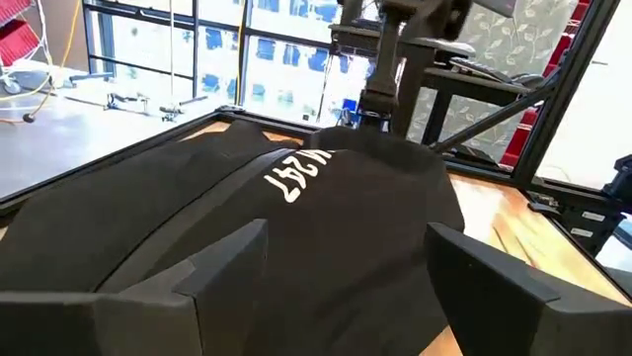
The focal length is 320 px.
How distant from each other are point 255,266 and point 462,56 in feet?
4.773

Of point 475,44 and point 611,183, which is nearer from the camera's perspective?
point 611,183

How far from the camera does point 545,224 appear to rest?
1.915 ft

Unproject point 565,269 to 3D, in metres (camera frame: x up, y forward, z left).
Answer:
(-0.128, 0.457, -0.356)

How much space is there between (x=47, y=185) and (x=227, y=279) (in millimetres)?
393

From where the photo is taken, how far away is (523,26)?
7.546 feet

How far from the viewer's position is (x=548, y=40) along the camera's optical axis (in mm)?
2305

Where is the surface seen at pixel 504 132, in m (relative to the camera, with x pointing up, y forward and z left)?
(0.395, 2.561, -1.496)

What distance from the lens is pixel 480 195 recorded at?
2.164 ft

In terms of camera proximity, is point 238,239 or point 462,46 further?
point 462,46

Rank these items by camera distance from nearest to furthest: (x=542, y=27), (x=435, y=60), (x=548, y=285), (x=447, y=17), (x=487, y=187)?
1. (x=548, y=285)
2. (x=447, y=17)
3. (x=487, y=187)
4. (x=435, y=60)
5. (x=542, y=27)

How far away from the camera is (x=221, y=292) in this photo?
0.223 feet

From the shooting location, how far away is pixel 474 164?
0.789m

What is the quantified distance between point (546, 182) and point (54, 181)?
36.43 inches

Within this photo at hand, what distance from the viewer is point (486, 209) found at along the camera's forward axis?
1.970 ft

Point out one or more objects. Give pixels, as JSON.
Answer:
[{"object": "lettered fabric", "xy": [295, 198]}]

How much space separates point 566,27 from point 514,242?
2.608m

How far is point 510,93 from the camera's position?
1030 millimetres
